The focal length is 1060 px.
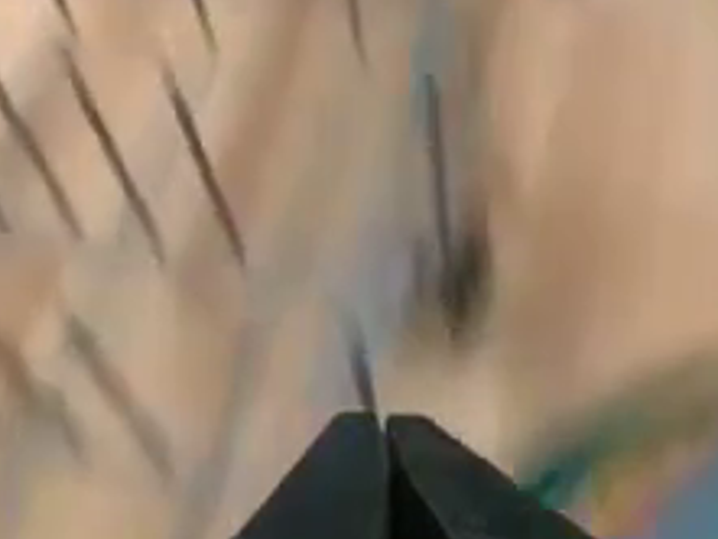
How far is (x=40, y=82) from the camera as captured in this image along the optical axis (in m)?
0.454

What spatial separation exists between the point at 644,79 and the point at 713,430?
18.5cm

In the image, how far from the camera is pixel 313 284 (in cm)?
39.6

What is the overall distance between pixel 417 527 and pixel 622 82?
1.250 feet

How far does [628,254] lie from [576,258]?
0.019 m

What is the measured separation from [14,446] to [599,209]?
9.23 inches

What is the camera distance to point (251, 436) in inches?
14.48

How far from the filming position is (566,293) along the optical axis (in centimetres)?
39.1

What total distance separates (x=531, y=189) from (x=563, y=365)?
7.5cm

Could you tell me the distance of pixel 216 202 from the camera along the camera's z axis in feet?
1.366

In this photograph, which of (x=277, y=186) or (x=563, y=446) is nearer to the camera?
(x=563, y=446)

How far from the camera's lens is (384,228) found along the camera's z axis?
406mm

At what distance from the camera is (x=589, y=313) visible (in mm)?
387

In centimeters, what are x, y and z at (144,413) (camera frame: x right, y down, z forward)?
(-7.7, 5.2, 37.4)

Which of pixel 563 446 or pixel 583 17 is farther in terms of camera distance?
pixel 583 17

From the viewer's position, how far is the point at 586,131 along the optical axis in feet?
1.403

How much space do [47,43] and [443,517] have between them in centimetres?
42.9

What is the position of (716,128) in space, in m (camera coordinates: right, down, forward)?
(0.140, -0.056, 0.425)

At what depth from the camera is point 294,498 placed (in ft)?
0.271

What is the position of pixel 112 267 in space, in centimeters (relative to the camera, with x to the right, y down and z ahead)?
(-9.7, -0.1, 40.5)

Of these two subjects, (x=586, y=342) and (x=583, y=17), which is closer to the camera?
(x=586, y=342)
